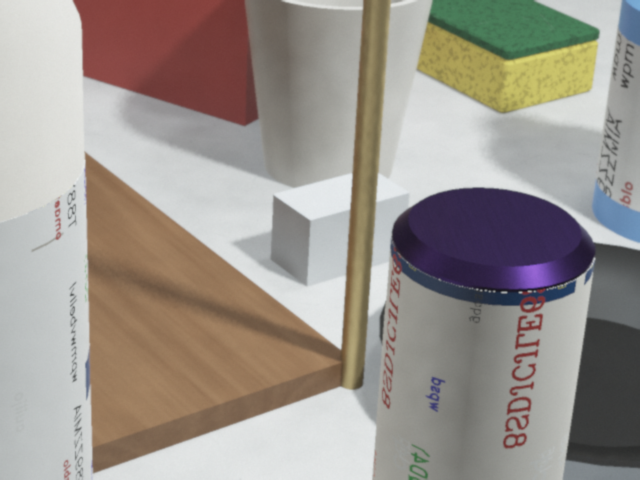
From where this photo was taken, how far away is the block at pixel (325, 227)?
Approx. 63.6 centimeters
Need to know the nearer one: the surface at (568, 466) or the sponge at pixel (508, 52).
The surface at (568, 466)
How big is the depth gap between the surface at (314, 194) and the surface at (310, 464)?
Approx. 11.6 centimeters
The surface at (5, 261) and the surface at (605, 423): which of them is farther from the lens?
The surface at (605, 423)
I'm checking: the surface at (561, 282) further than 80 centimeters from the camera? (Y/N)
N
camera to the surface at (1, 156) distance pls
Approx. 35.2 centimeters
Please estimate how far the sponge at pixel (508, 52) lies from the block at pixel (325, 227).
Approx. 20.9 centimeters
